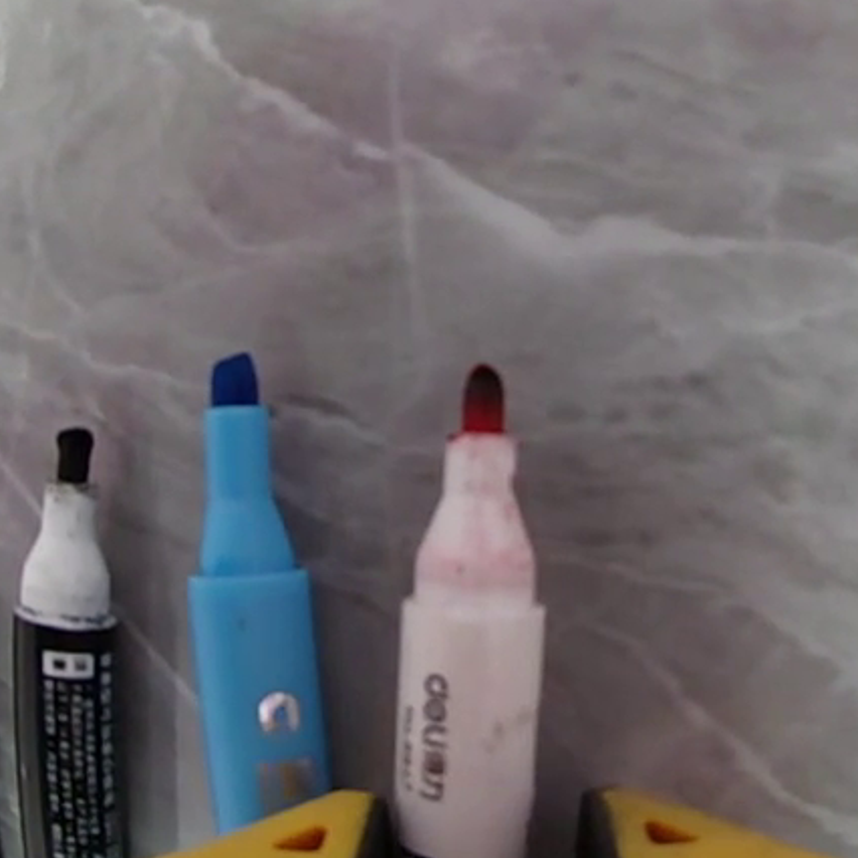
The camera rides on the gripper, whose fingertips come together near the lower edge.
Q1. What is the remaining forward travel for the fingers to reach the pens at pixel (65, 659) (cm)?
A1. Approximately 1.2cm.

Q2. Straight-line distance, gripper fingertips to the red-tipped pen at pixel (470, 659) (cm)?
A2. Approximately 2.6cm.

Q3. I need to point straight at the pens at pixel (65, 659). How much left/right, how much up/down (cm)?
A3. 5.8cm left; 1.1cm up.

